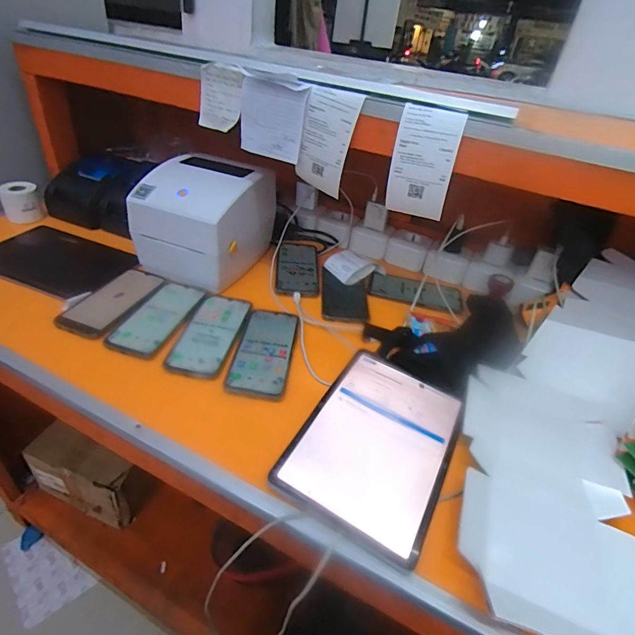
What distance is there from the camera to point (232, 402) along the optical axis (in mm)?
515

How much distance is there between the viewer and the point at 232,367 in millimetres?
556

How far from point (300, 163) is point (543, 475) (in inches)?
20.50

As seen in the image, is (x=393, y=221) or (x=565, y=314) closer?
(x=565, y=314)

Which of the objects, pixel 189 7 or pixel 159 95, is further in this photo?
pixel 159 95

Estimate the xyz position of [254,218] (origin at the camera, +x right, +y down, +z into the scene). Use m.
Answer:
(-0.108, -0.170, 0.684)

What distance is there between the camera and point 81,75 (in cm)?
84.9

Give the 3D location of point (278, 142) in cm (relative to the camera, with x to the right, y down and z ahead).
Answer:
(-5.8, -26.1, 59.4)

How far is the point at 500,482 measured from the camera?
0.45 metres

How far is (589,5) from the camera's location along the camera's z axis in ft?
2.08

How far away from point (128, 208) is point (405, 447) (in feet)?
1.77

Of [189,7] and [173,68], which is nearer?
[189,7]

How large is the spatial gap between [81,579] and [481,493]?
108.7cm

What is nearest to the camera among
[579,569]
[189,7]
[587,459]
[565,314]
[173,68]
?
[579,569]

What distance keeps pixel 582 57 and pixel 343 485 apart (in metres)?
0.77

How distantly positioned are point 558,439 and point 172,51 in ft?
3.83

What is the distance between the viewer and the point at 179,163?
2.254 ft

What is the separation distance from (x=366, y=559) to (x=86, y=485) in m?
0.79

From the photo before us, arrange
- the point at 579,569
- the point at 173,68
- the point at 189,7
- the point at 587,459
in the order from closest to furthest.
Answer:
the point at 579,569
the point at 587,459
the point at 189,7
the point at 173,68

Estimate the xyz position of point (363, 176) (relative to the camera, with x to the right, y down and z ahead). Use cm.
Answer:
(9.1, -27.9, 79.6)

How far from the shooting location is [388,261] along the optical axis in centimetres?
84.0

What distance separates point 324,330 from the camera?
64.6cm

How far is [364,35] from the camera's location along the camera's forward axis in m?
2.38
